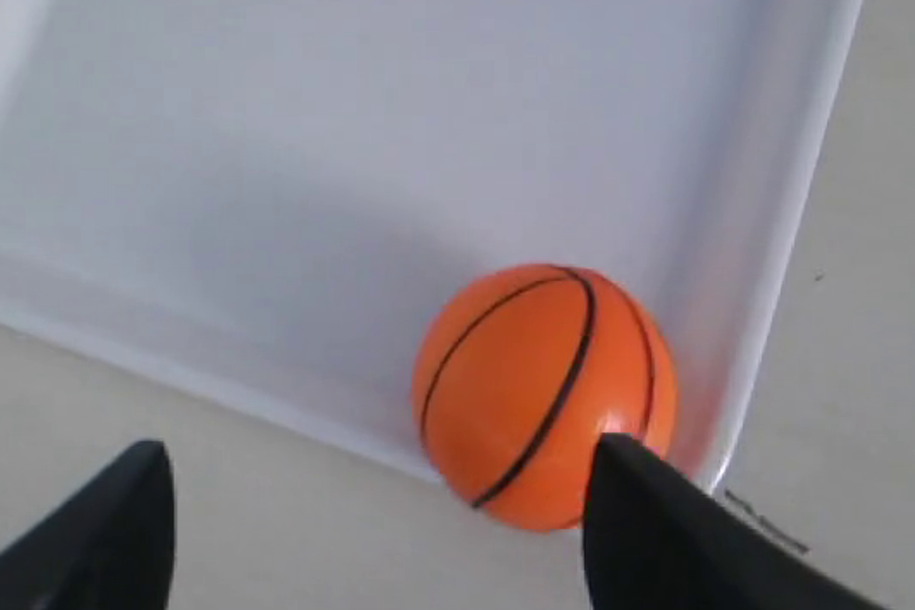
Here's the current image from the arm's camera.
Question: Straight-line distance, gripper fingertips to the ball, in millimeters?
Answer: 52 mm

